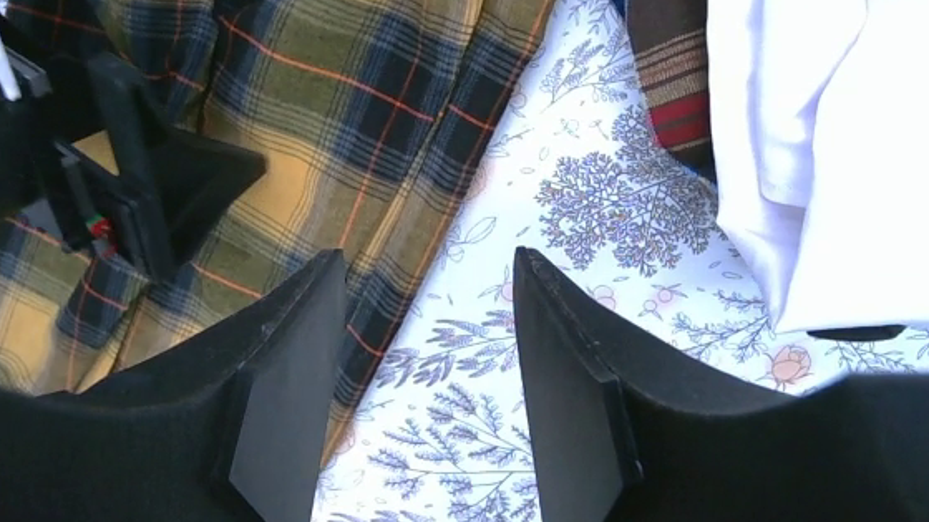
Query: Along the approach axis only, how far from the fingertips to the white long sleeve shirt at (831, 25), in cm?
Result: 7.1
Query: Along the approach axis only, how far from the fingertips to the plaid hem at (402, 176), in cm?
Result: 14.1
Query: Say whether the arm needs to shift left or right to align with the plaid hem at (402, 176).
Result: left
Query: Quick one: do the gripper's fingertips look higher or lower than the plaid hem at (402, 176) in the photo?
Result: lower
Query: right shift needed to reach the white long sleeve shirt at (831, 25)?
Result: yes
